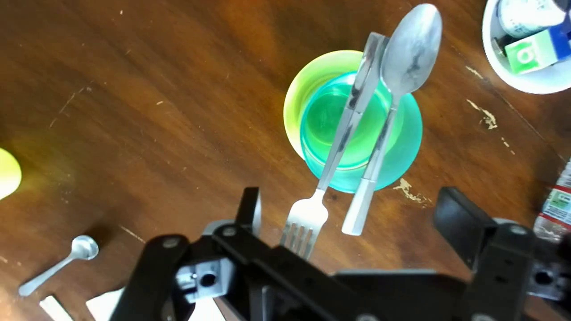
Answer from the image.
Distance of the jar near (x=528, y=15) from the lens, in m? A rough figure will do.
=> 0.31m
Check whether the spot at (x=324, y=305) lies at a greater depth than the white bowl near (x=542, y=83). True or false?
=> false
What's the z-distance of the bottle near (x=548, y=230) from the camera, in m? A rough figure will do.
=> 0.36m
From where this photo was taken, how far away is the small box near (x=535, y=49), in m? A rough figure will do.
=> 0.31m
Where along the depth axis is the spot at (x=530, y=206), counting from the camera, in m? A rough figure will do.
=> 0.39m
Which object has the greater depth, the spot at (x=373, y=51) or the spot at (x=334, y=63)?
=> the spot at (x=334, y=63)
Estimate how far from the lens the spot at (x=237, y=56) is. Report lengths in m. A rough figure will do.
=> 0.35m
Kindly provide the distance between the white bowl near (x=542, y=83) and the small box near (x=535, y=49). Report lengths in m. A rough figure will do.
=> 0.04m
